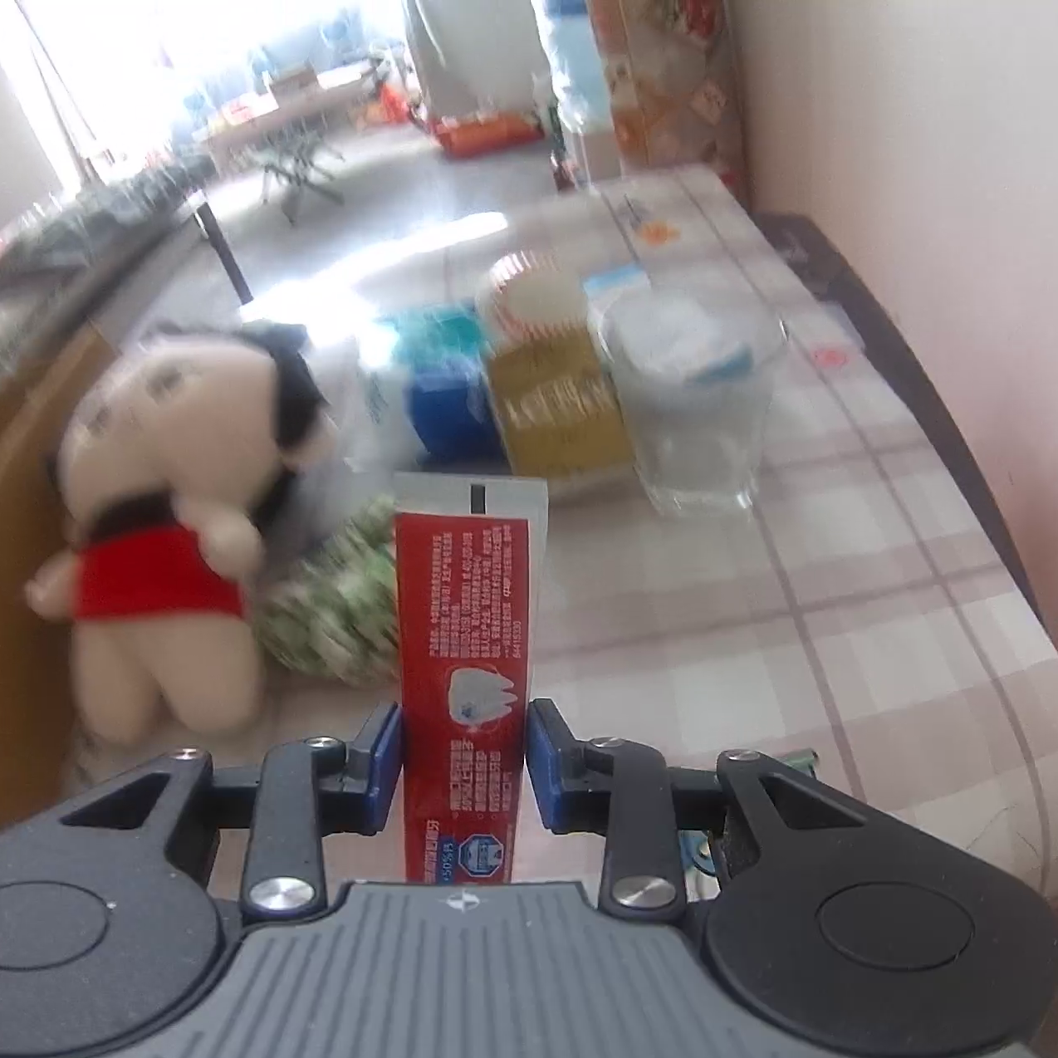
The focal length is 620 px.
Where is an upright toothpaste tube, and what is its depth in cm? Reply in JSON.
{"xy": [463, 632], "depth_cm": 12.3}
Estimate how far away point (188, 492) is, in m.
0.242
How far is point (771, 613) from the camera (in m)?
0.211
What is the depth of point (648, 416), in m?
0.221
